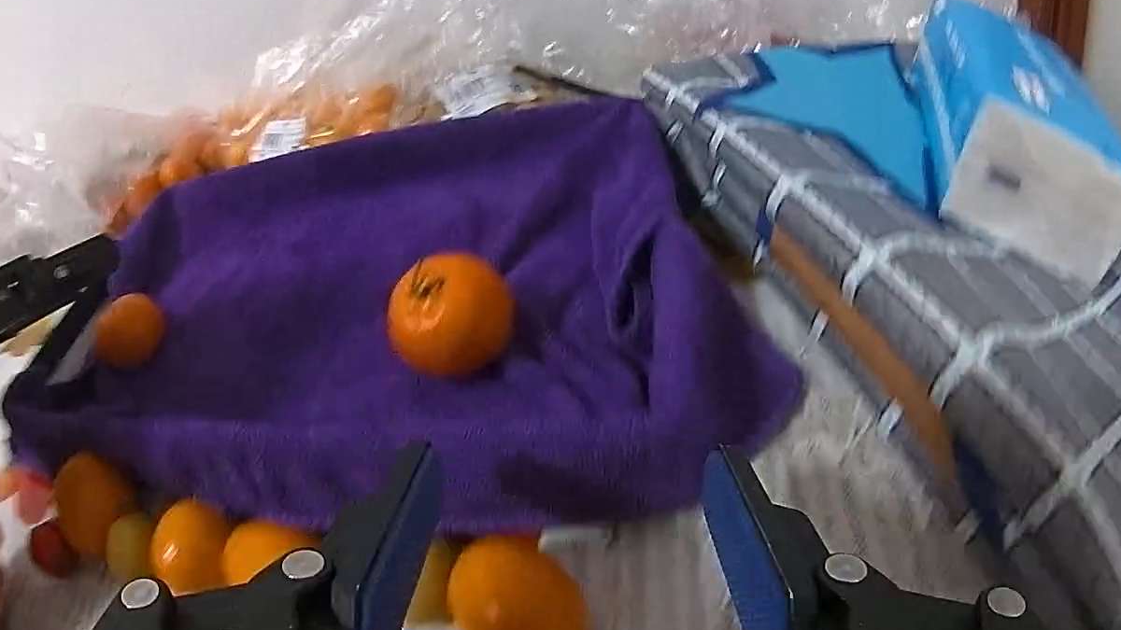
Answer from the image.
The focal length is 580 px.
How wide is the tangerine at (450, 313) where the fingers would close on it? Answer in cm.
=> Roughly 4.4cm
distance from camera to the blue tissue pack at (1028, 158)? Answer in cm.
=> Roughly 15.3cm
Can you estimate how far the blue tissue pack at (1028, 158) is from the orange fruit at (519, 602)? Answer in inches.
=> Roughly 8.5in
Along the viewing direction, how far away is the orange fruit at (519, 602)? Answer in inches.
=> Roughly 4.6in
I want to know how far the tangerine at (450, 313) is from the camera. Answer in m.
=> Roughly 0.179m
